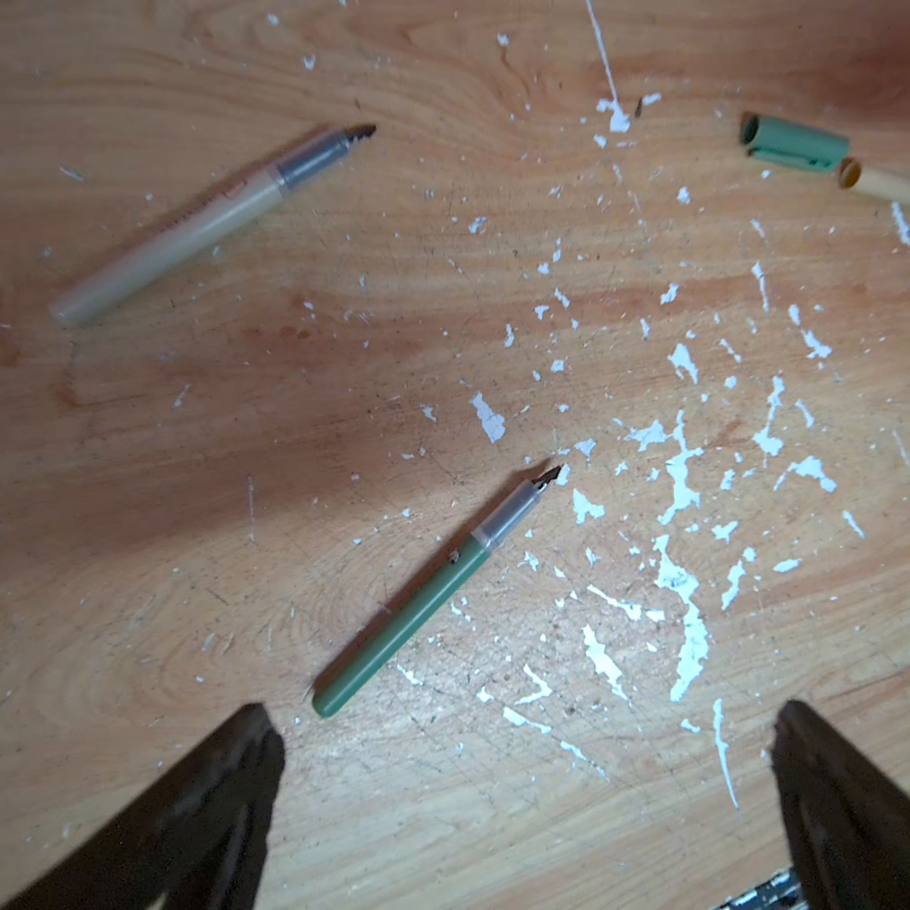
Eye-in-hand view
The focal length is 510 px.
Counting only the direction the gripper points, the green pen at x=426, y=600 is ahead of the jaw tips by 0.084 metres.
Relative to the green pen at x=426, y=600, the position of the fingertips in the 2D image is lower.
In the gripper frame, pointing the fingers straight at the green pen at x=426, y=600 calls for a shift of 0.033 metres left and 0.049 metres down.
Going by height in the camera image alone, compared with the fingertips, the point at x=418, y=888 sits lower.
